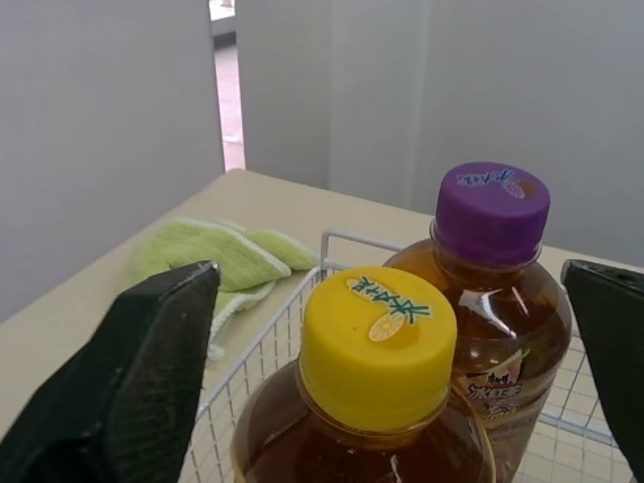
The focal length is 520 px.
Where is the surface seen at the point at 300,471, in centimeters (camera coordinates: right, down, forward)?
(-0.4, 4.6, 10.3)

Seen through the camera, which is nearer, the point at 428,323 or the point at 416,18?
the point at 428,323

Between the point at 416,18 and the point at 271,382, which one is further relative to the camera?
the point at 416,18

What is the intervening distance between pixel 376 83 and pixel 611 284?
2.848 ft

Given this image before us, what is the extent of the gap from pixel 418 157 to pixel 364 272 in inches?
34.45

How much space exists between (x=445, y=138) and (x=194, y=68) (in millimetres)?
439

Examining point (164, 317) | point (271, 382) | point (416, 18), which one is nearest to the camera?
point (164, 317)

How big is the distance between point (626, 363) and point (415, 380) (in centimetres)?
3.4

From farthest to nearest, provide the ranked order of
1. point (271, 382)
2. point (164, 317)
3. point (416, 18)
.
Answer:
1. point (416, 18)
2. point (271, 382)
3. point (164, 317)

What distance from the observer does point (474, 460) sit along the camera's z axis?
0.350 ft

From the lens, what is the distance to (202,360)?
3.72 inches

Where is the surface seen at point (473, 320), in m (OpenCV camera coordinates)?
(0.042, 0.022, 0.142)

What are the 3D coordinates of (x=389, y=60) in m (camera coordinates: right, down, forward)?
(0.116, -0.312, 0.872)

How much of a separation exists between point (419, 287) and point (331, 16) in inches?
34.01

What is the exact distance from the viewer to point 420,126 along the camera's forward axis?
91.1cm

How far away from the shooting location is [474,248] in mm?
133

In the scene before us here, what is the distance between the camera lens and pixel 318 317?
0.308 ft

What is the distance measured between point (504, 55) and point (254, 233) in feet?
1.72

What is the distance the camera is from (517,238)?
129mm

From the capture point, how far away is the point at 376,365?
3.37 inches

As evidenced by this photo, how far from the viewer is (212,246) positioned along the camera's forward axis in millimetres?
556

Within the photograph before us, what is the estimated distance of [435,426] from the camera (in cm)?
10.2

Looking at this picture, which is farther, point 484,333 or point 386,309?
point 484,333
